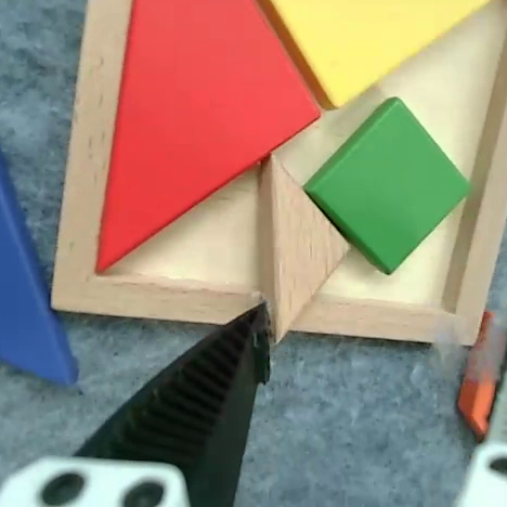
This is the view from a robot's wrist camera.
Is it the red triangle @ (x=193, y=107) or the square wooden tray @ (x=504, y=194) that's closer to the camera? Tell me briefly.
The nearer one is the red triangle.
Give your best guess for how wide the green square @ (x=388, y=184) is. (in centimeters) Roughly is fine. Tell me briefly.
Probably around 4 cm.
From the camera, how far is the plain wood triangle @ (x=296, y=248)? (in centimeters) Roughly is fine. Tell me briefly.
It's 13 cm away.
